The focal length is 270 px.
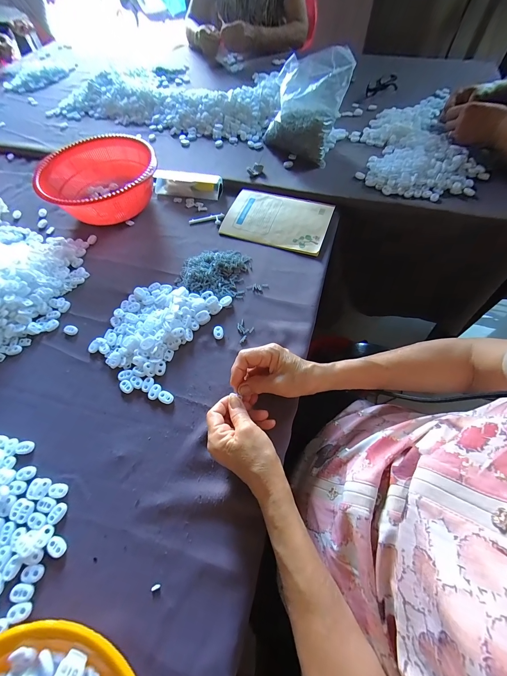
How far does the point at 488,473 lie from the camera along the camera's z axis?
0.192 m

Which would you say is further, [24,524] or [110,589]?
[24,524]

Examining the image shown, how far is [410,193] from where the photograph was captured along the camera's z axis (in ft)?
1.820

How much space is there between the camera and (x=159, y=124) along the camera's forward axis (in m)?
0.772

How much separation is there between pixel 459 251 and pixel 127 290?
729 millimetres

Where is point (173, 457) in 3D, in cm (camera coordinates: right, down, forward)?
(-10.2, 15.3, 34.3)

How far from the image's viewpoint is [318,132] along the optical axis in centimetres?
59.5

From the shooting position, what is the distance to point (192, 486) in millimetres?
324

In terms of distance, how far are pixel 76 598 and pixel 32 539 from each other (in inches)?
3.28

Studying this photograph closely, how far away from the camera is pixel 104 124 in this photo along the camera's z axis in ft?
2.702

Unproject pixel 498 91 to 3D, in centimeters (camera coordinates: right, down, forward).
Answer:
(59.3, -59.5, 63.5)

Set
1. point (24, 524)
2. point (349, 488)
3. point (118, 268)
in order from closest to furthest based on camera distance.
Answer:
1. point (349, 488)
2. point (24, 524)
3. point (118, 268)

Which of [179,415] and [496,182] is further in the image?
[496,182]

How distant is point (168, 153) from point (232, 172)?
212mm

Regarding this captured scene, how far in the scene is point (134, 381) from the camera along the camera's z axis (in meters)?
0.393

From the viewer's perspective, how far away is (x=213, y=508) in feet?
1.015

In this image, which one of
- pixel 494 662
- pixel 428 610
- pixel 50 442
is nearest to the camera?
pixel 494 662

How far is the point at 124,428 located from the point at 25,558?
158 mm

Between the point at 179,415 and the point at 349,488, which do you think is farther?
the point at 179,415

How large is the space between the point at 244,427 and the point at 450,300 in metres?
0.738

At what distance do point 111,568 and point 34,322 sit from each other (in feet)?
1.263

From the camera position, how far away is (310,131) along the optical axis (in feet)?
1.950

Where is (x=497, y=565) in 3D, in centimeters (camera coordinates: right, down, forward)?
(14.4, 13.4, 15.7)
